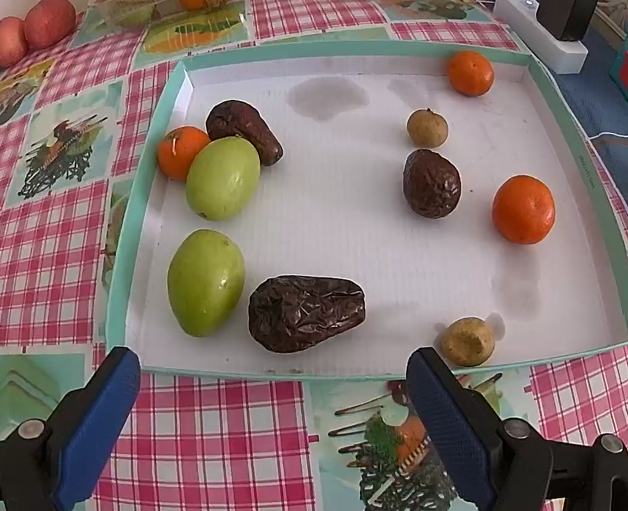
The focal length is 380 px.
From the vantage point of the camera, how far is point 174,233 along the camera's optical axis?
21.6 centimetres

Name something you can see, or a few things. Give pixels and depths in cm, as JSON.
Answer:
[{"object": "big date", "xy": [306, 314], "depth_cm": 16.2}, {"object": "tray", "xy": [175, 87], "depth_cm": 24.6}]

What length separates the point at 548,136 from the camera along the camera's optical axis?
235 millimetres

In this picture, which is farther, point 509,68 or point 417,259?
point 509,68

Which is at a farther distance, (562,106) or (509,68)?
(509,68)

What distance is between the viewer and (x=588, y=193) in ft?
0.65

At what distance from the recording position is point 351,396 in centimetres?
17.5

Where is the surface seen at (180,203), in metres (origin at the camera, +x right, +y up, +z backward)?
(-0.083, 0.033, -0.225)

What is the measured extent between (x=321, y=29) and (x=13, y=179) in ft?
1.02

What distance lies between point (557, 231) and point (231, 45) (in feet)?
0.97

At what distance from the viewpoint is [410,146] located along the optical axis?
23.4cm

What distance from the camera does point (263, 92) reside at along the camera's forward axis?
0.26 m

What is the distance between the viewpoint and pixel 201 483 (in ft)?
0.51

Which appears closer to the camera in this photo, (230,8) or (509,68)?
(509,68)

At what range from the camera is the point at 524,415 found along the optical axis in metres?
0.16

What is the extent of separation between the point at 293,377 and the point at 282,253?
0.227 ft

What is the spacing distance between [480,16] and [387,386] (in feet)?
1.16

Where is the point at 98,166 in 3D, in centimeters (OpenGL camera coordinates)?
(-16.4, 6.9, -24.9)
